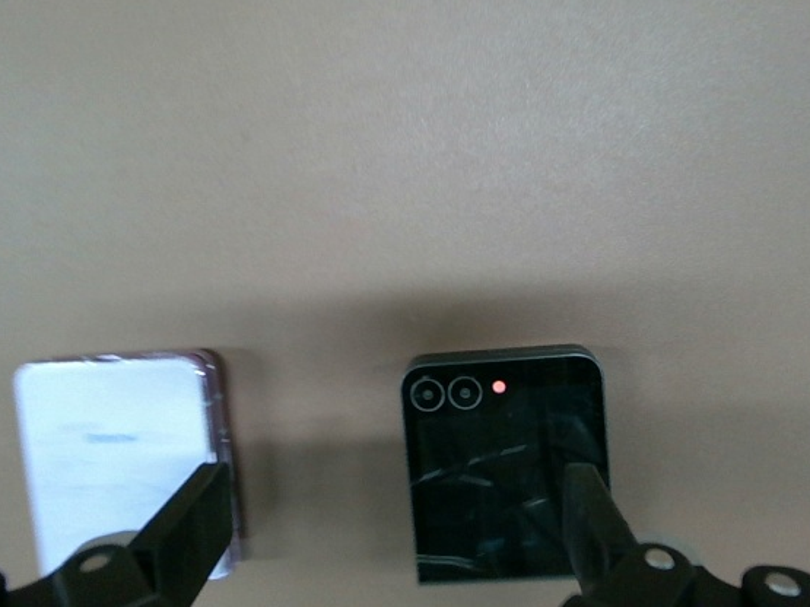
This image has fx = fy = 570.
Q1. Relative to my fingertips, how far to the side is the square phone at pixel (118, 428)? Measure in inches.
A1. 4 left

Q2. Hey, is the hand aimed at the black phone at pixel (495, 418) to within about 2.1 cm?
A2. no

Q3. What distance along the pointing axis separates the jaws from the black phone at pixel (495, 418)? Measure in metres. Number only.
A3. 0.04

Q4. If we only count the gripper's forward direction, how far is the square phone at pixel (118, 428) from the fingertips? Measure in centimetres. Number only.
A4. 4

